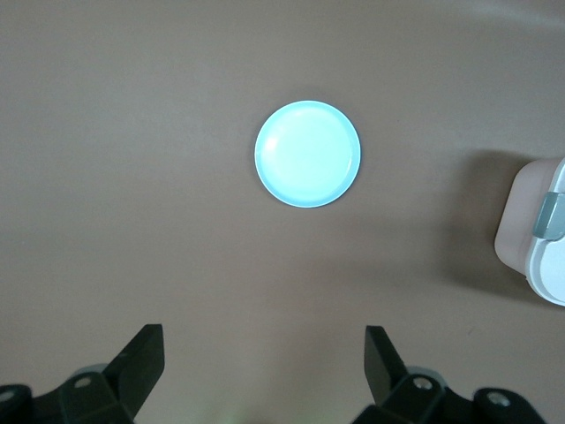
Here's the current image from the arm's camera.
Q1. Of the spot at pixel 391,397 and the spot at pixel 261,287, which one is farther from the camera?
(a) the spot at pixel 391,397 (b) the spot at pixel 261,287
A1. (b) the spot at pixel 261,287

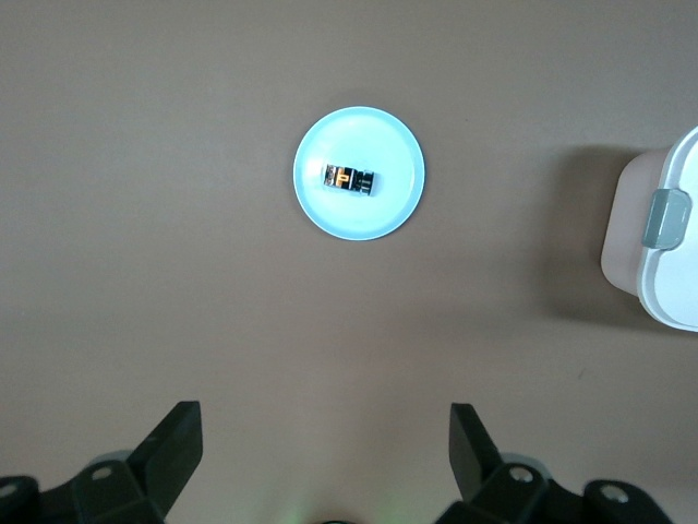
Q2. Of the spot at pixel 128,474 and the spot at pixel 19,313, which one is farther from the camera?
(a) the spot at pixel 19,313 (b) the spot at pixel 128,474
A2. (a) the spot at pixel 19,313

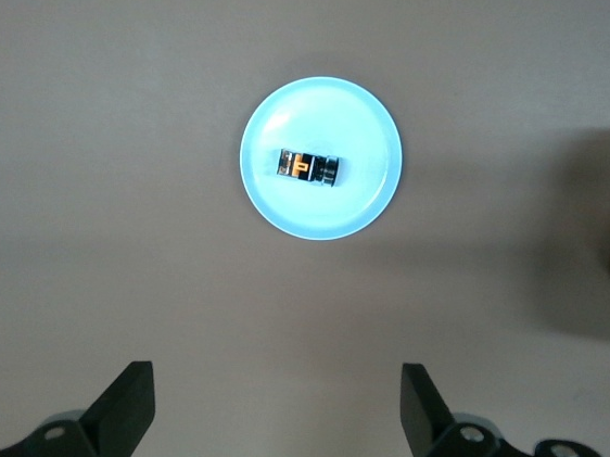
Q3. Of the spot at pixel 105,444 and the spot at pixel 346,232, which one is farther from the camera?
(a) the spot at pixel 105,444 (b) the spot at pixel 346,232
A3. (b) the spot at pixel 346,232

